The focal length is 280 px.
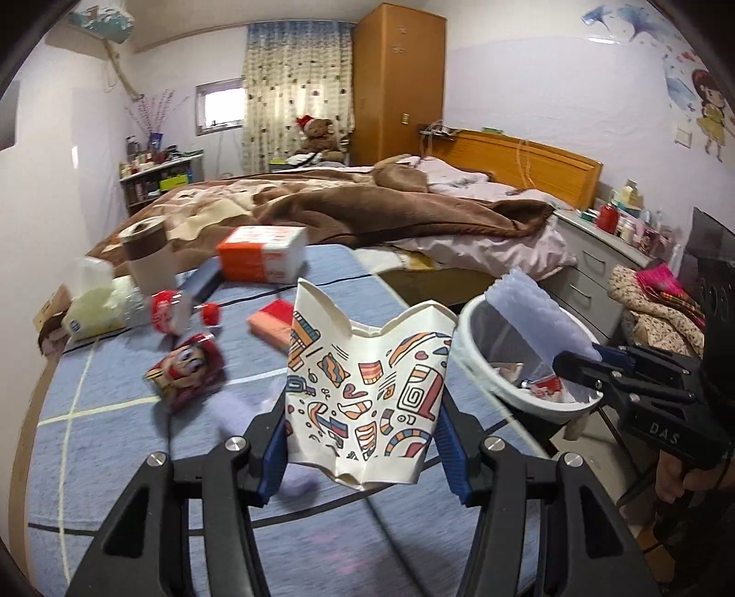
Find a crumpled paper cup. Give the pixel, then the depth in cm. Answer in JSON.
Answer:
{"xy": [368, 395], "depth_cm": 10.7}

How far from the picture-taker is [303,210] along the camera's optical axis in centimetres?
76.7

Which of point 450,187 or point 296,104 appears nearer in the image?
point 450,187

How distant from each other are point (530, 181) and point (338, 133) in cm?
184.7

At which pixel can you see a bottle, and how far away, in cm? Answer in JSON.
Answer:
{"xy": [168, 310], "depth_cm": 29.1}

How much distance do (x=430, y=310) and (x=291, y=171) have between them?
1.873m

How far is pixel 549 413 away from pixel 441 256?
0.593 metres

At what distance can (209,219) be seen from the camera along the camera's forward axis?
0.735 m

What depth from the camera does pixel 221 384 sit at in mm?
267

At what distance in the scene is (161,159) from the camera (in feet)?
5.456

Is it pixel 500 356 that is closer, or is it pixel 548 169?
pixel 500 356

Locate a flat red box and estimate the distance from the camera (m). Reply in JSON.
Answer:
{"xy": [271, 322], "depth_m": 0.328}

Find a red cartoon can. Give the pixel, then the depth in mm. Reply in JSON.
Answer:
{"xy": [189, 368], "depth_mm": 231}

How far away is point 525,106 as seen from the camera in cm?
109.4

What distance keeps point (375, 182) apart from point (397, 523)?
1.212m

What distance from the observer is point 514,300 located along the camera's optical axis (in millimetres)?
160

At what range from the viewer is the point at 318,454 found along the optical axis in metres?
0.085

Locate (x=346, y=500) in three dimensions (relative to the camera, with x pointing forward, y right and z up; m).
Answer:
(0.184, -0.014, -0.141)

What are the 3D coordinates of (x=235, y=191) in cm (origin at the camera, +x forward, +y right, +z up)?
(118.3, -62.6, 61.4)

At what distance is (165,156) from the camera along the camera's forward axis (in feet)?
5.412

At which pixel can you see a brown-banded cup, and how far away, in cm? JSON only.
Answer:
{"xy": [147, 257], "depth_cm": 32.3}

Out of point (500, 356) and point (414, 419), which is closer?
point (414, 419)

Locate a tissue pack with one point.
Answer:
[94,308]
